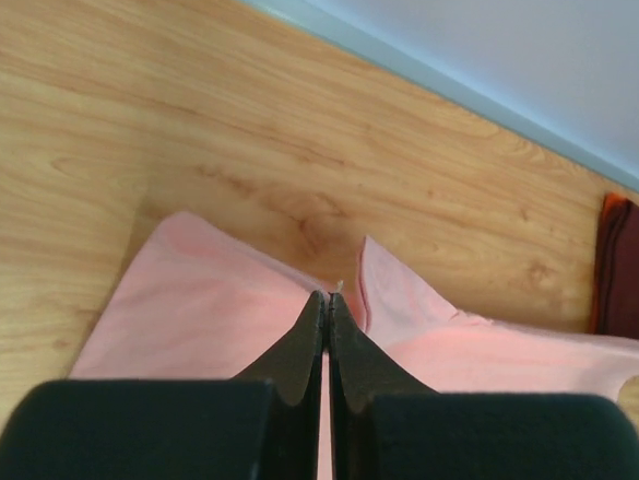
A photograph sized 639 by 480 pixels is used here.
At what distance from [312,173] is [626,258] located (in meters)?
0.47

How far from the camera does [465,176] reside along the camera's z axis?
43.5cm

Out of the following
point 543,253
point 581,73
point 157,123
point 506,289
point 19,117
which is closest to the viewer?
point 19,117

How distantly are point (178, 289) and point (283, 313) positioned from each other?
7.6cm

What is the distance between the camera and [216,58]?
0.31m

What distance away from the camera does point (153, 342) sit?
0.901 ft

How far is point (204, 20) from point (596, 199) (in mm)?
539

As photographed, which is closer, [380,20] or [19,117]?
[19,117]

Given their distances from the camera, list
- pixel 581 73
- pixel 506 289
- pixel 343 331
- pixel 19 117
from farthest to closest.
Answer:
pixel 506 289, pixel 581 73, pixel 19 117, pixel 343 331

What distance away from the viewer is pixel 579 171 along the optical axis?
0.55 meters

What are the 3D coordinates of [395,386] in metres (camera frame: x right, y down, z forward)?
(0.014, 0.027, 0.077)

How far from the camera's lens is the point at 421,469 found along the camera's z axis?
29 mm

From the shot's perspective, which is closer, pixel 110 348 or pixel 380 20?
pixel 110 348

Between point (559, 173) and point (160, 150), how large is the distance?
0.47 meters

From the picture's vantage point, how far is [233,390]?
33mm

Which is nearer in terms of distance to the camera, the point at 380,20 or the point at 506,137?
the point at 380,20

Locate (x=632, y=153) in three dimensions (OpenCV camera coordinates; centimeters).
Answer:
(43.1, -11.9, 57.1)

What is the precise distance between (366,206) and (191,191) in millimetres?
148

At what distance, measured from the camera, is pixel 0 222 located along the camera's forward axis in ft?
0.79

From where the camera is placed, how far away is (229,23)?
0.31 meters

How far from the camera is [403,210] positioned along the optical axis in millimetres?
390

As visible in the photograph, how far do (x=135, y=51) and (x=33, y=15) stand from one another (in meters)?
0.06

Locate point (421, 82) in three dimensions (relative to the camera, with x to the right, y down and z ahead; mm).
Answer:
(99, -153, 413)
